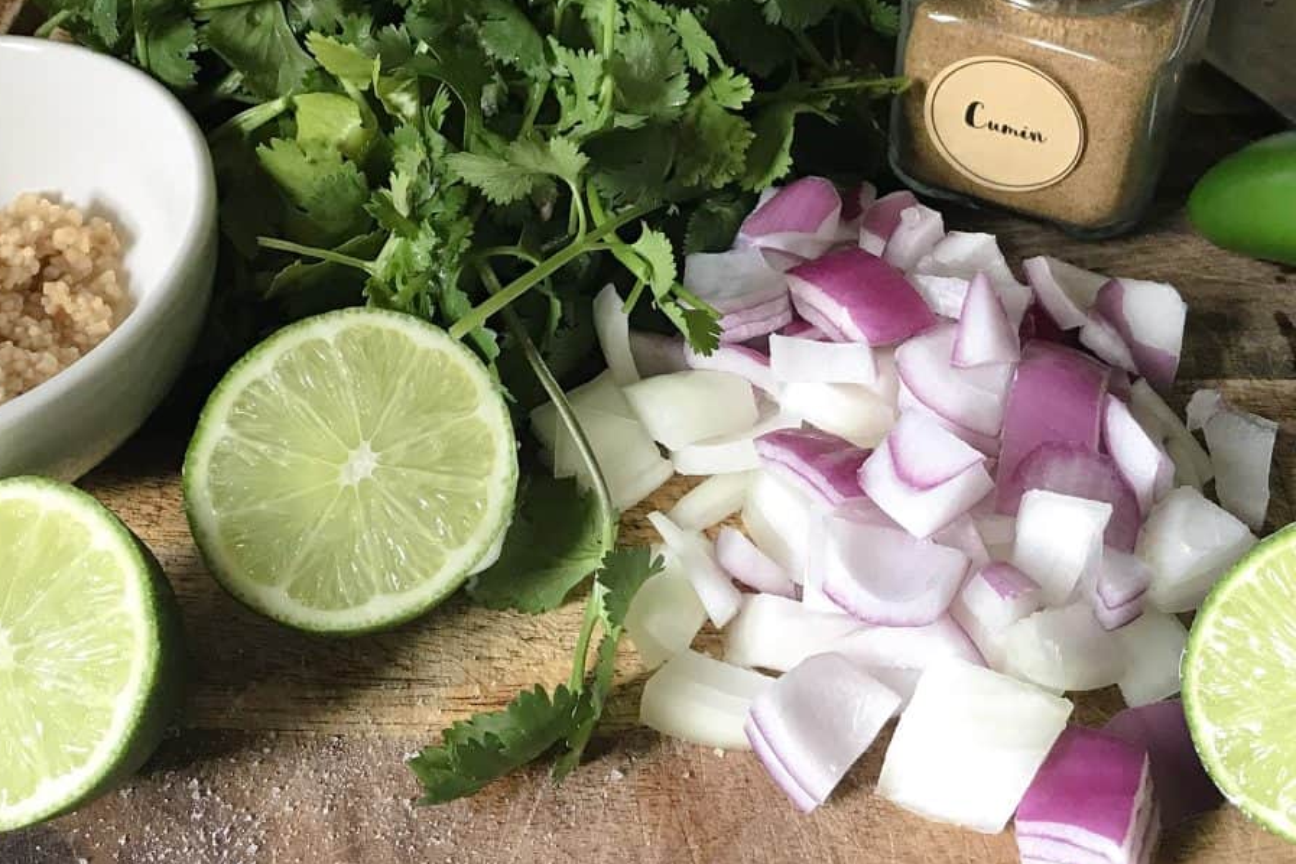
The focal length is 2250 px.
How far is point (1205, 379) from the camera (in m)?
0.40
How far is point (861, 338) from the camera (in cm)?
38.3
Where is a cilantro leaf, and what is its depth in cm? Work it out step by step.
Pixel: (497, 743)
Edge pixels: (419, 780), (585, 695)
Apparent size = √((585 − 419)² + (780 − 695)²) = 186 px
Physical size ≈ 2.8 cm
Distance from the camera = focal length × physical size ÷ apparent size = 2250 × 2.8 ÷ 186 = 33.9 cm
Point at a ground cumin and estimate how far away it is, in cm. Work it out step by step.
Pixel: (1081, 67)
Edge pixels: (906, 52), (1160, 123)
Apparent size = √((1160 − 906)² + (123 − 52)²) = 264 px
Physical size ≈ 4.7 cm
Distance from the camera = focal length × physical size ÷ apparent size = 2250 × 4.7 ÷ 264 = 40.1 cm
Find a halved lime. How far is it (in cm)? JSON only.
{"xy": [16, 658], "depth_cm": 33.3}
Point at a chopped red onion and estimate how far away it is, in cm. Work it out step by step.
Pixel: (970, 746)
Edge pixels: (887, 801), (1045, 691)
Apparent size = √((1045 − 887)² + (801 − 691)²) = 193 px
Physical size ≈ 2.9 cm
Distance from the camera = focal length × physical size ÷ apparent size = 2250 × 2.9 ÷ 193 = 33.8 cm
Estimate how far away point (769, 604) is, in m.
0.36
